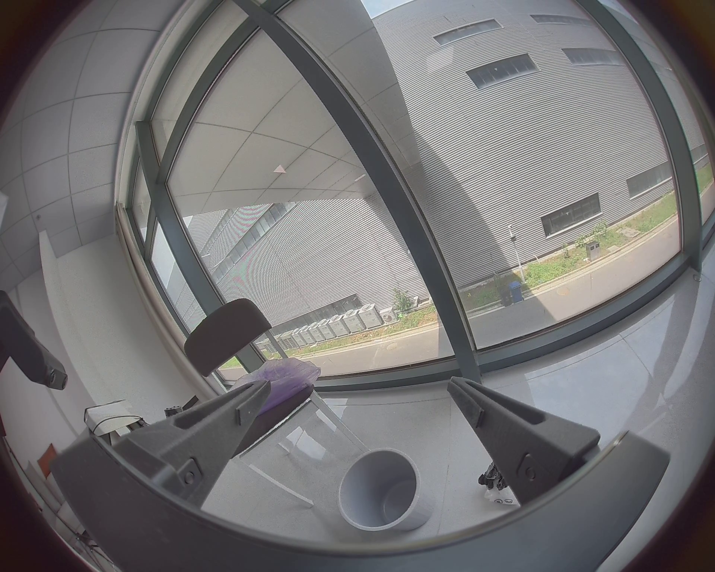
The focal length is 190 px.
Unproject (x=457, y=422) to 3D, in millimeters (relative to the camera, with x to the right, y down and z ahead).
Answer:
(377, 512, 581)

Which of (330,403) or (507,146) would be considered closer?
(507,146)

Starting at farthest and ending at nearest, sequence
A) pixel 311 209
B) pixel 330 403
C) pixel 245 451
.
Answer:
1. pixel 330 403
2. pixel 311 209
3. pixel 245 451

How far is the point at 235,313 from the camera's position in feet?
2.50

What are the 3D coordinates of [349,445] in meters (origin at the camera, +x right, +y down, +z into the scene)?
(-0.037, 0.720, 0.719)

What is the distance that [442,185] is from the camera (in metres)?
0.55

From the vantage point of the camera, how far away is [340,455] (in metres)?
0.69

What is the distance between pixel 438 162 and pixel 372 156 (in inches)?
8.99

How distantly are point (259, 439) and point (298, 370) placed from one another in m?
0.25

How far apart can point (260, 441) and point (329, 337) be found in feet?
2.09

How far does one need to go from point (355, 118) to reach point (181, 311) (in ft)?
9.09

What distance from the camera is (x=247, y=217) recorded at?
0.90 metres

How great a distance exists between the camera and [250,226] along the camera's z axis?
922 millimetres

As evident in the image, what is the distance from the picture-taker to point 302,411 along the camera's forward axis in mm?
527

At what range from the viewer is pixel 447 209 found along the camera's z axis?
0.58m

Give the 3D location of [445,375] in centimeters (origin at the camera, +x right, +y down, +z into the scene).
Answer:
(40.3, 40.6, 78.3)

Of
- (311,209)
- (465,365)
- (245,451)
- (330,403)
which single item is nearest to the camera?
(245,451)

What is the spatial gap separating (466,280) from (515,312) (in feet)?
0.84

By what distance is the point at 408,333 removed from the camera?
84.6 centimetres

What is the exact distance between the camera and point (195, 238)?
3.784 ft

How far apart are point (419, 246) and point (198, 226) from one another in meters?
1.45

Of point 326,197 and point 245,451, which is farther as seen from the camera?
point 326,197

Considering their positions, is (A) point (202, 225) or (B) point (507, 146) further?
(A) point (202, 225)
